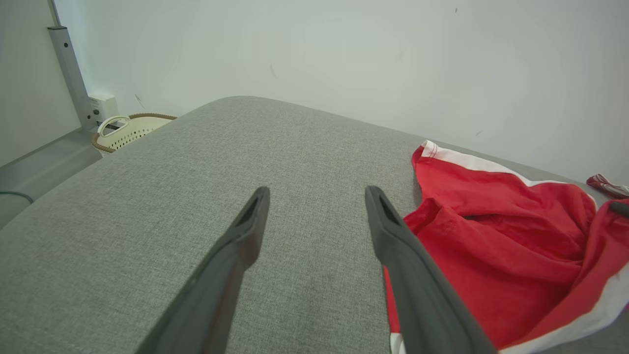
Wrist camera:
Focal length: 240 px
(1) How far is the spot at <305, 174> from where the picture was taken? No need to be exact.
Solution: 28 cm
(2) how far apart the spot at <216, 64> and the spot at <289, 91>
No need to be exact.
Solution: 21 cm
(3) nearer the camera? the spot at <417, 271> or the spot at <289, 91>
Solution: the spot at <417, 271>
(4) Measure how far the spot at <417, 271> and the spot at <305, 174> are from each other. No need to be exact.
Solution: 22 cm
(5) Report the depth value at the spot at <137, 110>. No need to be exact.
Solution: 75 cm
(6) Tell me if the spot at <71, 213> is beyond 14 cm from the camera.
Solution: yes
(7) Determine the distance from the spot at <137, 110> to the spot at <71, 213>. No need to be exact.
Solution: 68 cm
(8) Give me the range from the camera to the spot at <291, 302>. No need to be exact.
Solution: 17 cm
